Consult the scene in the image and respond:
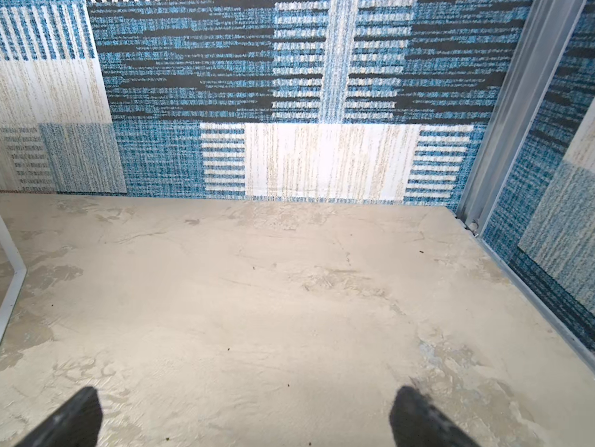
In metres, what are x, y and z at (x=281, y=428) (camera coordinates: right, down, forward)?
(-0.012, 0.131, 0.201)

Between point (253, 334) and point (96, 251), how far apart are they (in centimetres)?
23.1

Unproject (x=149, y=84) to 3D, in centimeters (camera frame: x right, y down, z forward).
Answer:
(-21.9, -19.2, 41.9)

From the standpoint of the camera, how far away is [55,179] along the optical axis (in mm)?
467

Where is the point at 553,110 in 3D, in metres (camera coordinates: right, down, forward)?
(0.291, -0.122, 0.411)

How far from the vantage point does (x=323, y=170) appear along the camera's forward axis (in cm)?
49.1

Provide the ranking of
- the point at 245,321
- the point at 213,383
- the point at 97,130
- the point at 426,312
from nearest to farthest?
the point at 213,383
the point at 245,321
the point at 426,312
the point at 97,130

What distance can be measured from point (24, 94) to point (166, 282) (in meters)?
0.39

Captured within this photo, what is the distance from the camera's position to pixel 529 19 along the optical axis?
0.42m

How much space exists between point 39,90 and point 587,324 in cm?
74.6

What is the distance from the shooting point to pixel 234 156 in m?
0.48

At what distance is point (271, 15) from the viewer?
395 millimetres

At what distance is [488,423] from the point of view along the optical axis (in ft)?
0.74

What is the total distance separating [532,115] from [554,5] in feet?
0.35

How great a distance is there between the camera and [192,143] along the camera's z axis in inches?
18.18

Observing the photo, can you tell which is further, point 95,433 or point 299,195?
point 299,195

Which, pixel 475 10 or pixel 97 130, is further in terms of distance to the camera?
pixel 97 130

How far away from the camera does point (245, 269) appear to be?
0.33 metres

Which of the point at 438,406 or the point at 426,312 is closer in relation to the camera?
the point at 438,406

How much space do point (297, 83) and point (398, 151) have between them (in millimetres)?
178

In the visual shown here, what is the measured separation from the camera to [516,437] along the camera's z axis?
0.725ft

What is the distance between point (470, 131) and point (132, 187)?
0.53 metres

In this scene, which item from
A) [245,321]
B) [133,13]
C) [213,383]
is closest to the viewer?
[213,383]
